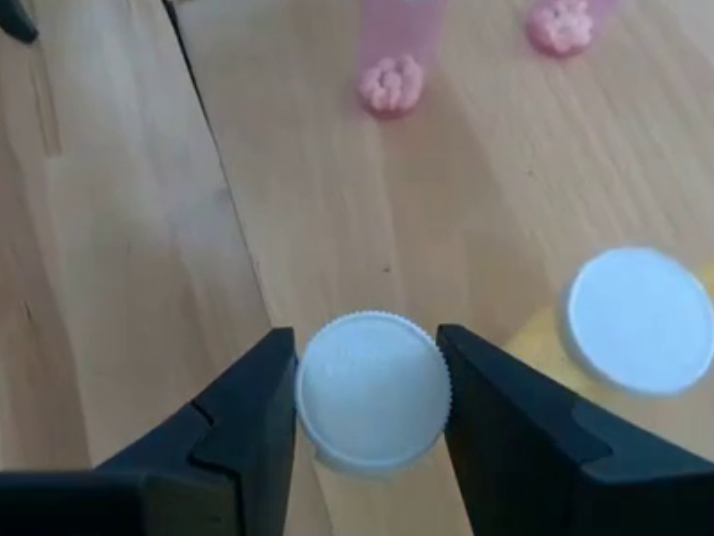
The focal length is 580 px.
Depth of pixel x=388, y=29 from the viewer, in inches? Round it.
6
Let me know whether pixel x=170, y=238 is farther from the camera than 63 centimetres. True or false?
False.
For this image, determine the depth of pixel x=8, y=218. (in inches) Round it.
13
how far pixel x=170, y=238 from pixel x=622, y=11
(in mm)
245
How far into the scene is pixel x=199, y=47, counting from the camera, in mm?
195
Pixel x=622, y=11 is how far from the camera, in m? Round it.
0.20
